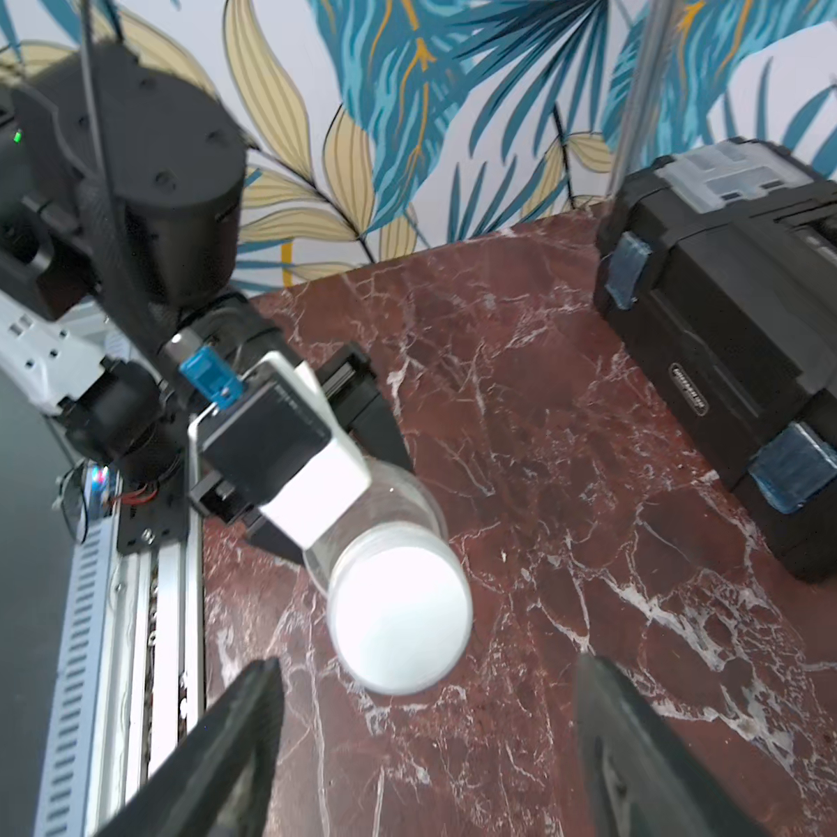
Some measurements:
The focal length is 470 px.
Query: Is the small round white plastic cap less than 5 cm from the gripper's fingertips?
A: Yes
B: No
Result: A
